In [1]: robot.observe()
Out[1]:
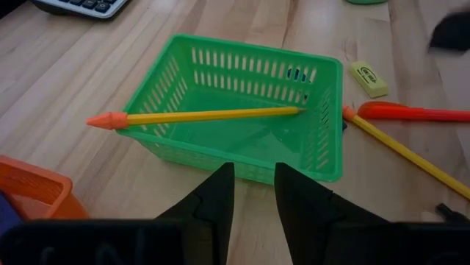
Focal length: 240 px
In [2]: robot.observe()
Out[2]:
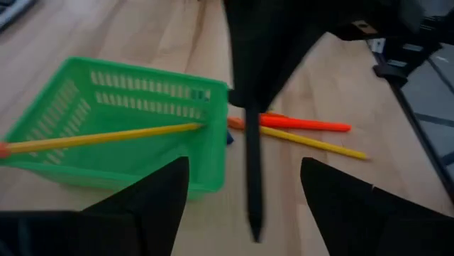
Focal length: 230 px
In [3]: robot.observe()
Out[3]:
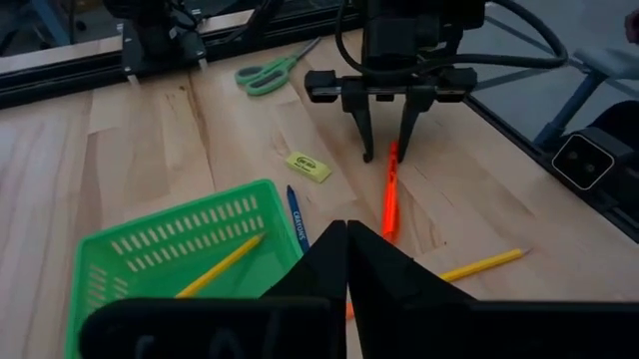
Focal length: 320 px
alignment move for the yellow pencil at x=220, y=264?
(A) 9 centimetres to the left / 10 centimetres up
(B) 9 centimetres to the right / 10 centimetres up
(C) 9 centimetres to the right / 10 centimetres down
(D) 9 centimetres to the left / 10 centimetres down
(D)
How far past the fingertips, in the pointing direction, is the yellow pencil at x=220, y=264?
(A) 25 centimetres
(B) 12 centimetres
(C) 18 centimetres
(B)
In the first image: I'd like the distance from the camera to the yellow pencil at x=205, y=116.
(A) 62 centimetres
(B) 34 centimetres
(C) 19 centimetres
(C)
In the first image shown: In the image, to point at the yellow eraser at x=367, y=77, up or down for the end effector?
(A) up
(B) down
(A)
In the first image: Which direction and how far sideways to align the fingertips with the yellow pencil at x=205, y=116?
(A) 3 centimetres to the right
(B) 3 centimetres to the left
(B)
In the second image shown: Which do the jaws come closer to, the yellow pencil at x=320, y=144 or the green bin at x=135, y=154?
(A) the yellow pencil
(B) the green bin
(B)
